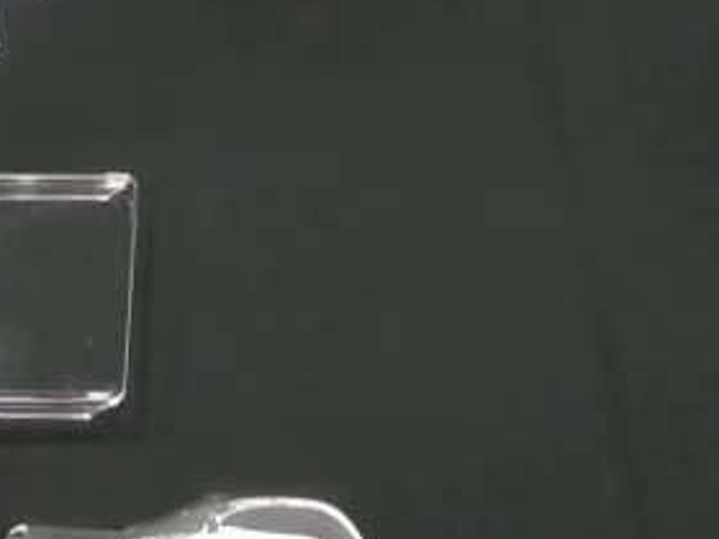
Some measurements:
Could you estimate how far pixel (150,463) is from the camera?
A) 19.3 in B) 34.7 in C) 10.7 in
A
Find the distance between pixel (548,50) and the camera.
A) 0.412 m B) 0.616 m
B
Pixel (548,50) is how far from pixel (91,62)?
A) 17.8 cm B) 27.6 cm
A
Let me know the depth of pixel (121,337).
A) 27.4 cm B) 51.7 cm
B
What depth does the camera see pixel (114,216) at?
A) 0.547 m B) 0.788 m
A
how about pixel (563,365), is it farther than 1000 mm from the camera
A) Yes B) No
B
